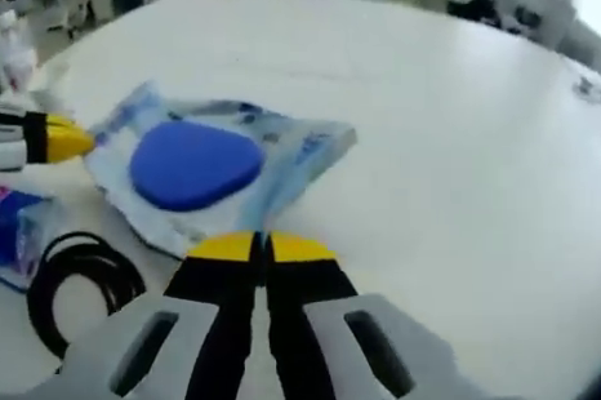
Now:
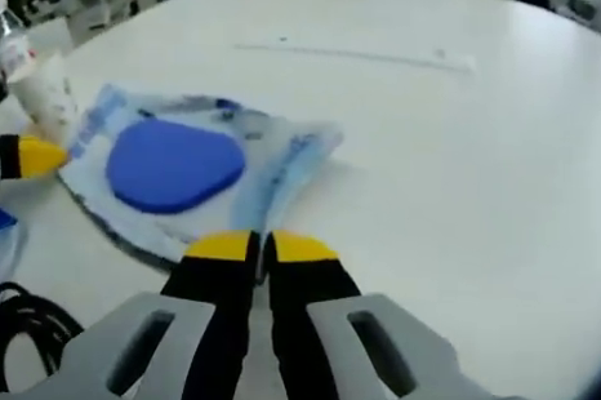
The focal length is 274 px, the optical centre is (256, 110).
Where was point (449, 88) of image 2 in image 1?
[360, 98]
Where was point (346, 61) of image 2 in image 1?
[285, 78]
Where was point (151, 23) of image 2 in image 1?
[122, 36]
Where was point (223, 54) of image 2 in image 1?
[192, 70]
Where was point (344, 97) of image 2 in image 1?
[282, 105]
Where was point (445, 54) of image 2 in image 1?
[364, 71]
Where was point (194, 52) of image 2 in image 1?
[168, 67]
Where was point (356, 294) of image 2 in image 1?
on the gripper
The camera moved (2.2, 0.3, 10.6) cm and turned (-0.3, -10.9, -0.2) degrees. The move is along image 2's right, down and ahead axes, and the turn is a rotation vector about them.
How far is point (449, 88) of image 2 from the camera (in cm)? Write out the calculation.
In image 1: (360, 98)
Lens distortion: too large to triangulate
Depth by eye ≈ 21.1 cm
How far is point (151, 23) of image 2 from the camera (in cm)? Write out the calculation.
In image 1: (122, 36)
Lens distortion: too large to triangulate
Depth by eye ≈ 56.8 cm
